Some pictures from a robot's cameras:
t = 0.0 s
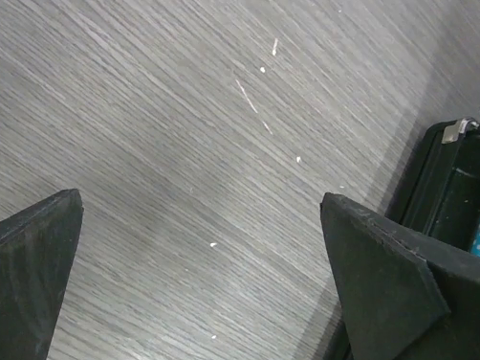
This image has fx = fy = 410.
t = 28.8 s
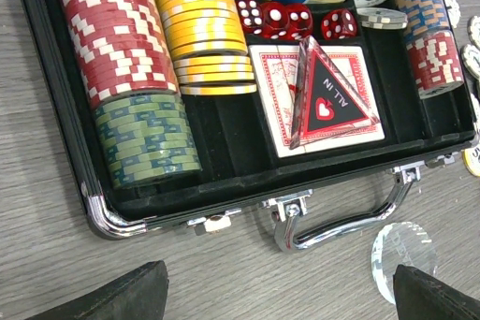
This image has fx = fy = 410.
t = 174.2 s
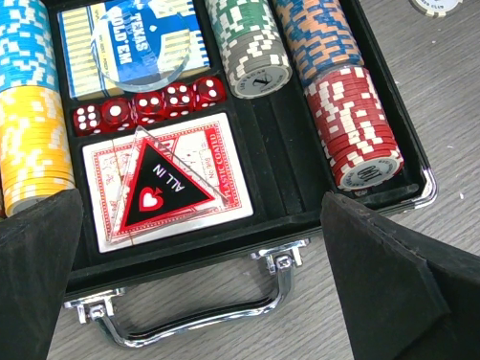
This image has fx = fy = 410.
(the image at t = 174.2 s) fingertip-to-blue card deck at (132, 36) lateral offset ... Left 4.4 centimeters.
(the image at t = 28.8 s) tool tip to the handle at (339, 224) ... 12.6 centimeters.
